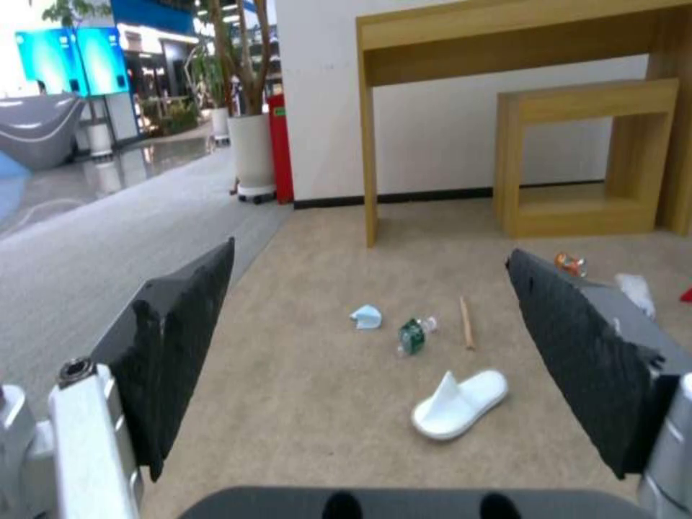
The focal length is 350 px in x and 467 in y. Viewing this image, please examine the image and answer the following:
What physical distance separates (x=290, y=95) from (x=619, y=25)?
1.650 metres

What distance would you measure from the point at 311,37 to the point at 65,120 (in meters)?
5.718

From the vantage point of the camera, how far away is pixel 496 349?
38.24 inches

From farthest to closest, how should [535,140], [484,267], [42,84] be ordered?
1. [42,84]
2. [535,140]
3. [484,267]

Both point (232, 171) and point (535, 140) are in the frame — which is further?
point (232, 171)

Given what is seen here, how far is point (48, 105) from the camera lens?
5653 millimetres

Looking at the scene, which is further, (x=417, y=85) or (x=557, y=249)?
(x=417, y=85)

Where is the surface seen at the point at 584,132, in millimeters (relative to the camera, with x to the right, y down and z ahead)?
(1311, -536, 1918)

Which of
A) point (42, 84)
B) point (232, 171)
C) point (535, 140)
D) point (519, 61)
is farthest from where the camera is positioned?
point (42, 84)

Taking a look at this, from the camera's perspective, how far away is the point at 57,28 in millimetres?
5993

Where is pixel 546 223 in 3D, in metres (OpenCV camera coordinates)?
(0.868, -0.127, 1.511)

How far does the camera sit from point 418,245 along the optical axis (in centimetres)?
162.6

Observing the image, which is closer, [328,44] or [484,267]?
[484,267]

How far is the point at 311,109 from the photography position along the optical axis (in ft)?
7.048

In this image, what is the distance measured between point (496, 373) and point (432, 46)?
3.977 ft

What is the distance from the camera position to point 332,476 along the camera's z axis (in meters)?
0.718

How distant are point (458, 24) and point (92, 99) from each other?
694.0 cm

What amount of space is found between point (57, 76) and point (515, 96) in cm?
741.7

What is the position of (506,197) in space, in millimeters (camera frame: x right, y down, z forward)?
(753, -226, 1644)

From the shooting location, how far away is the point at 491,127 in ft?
6.623

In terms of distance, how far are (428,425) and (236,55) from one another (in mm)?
2344

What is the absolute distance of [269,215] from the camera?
2.299m

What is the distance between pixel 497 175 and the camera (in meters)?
1.837
